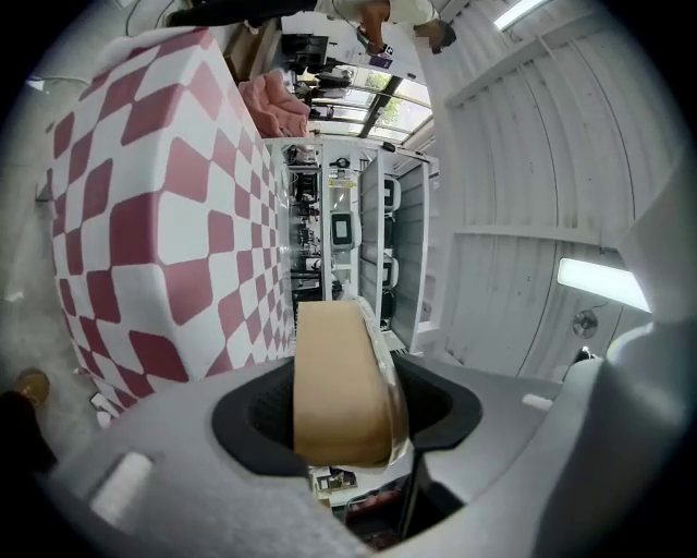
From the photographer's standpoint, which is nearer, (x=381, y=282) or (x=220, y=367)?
(x=220, y=367)

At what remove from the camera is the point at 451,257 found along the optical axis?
2.27 metres

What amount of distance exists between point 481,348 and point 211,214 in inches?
116.35

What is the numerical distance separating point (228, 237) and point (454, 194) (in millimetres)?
2848

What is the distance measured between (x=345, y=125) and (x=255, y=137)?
7716 millimetres

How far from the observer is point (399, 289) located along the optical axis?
198.3 cm

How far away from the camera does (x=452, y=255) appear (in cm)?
226.0

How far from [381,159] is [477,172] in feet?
5.52

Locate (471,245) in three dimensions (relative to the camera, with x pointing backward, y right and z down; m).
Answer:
(-2.057, 1.801, -0.466)

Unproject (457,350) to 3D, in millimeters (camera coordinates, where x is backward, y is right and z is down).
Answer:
(-2327, 1846, 1228)

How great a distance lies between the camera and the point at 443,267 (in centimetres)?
234.1

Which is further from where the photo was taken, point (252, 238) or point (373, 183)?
point (373, 183)

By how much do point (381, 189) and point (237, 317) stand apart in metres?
1.37

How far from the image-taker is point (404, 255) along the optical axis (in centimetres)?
183.7

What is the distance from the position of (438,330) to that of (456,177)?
8.121 feet

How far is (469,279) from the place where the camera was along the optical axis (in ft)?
6.95

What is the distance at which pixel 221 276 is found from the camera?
0.820 ft

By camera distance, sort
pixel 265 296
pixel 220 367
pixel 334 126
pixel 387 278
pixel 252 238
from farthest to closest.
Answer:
pixel 334 126
pixel 387 278
pixel 265 296
pixel 252 238
pixel 220 367

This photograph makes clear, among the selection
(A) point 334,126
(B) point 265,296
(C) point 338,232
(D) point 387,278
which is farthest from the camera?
(A) point 334,126

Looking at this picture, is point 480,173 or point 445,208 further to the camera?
point 445,208

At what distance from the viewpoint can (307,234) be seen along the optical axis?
724.7 cm

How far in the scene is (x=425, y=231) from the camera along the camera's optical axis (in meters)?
1.45

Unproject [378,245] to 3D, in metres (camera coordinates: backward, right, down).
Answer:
(-1.350, 0.255, -0.267)
